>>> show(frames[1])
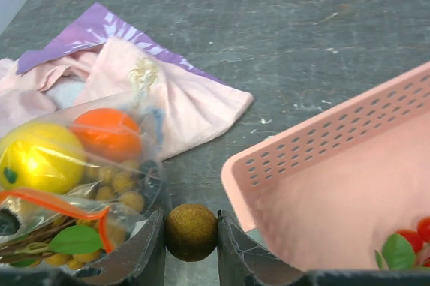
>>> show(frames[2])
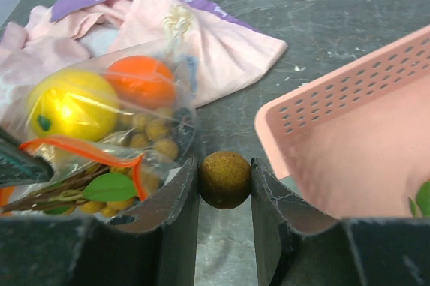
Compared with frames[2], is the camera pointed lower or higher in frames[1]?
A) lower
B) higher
B) higher
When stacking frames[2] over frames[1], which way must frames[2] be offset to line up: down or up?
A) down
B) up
A) down
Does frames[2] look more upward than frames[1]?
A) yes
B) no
B) no
